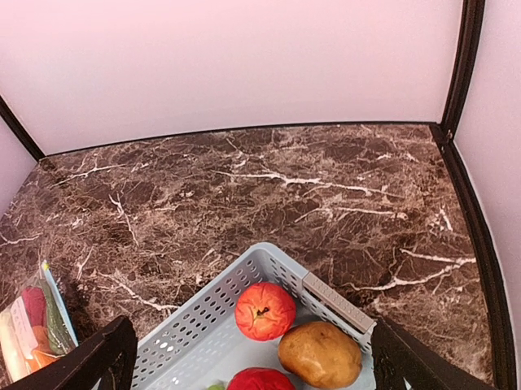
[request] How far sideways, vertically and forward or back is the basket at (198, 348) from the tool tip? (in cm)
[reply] 6.8 cm to the left, 21.2 cm down, 12.9 cm forward
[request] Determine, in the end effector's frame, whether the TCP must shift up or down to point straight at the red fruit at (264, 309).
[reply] down
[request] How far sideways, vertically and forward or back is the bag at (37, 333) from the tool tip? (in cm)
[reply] 30.5 cm to the left, 20.8 cm down, 10.3 cm forward
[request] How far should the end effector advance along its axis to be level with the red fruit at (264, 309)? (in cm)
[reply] approximately 12.4 cm
